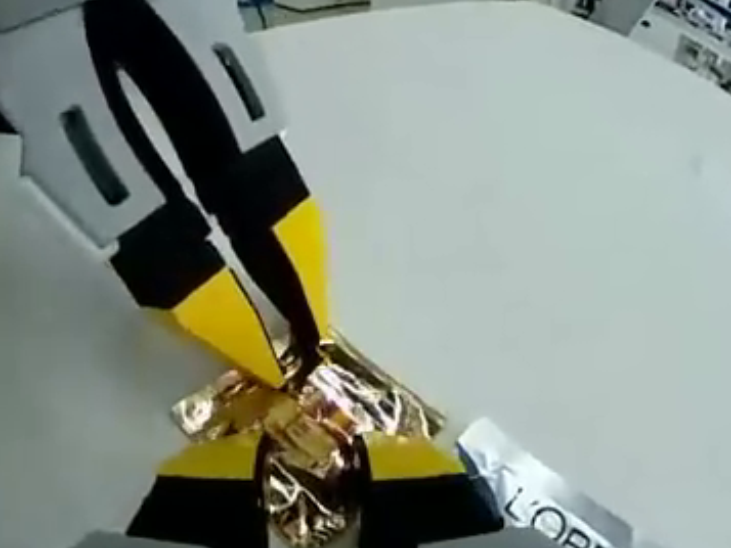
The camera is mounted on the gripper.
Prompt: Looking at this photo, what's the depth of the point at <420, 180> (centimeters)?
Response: 23 cm.

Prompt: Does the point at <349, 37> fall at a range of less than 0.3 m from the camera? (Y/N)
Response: N.

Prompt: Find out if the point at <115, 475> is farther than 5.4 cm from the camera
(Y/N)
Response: Y.

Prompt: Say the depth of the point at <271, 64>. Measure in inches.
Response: 13 in.

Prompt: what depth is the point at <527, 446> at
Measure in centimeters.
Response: 13 cm.

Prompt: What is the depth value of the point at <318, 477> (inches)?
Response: 5 in.

